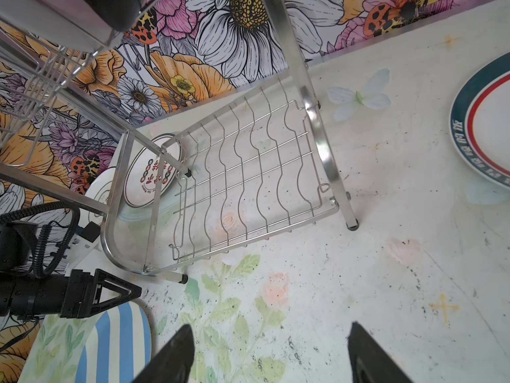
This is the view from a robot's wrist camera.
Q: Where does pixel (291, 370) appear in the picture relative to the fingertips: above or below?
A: Below.
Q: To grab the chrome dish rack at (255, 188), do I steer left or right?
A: Left.
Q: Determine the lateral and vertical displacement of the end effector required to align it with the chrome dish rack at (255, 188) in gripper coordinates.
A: 3.1 cm left, then 6.5 cm down.
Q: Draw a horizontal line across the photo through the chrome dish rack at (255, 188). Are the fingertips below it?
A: Yes.
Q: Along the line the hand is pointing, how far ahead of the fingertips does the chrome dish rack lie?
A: 31.1 cm.
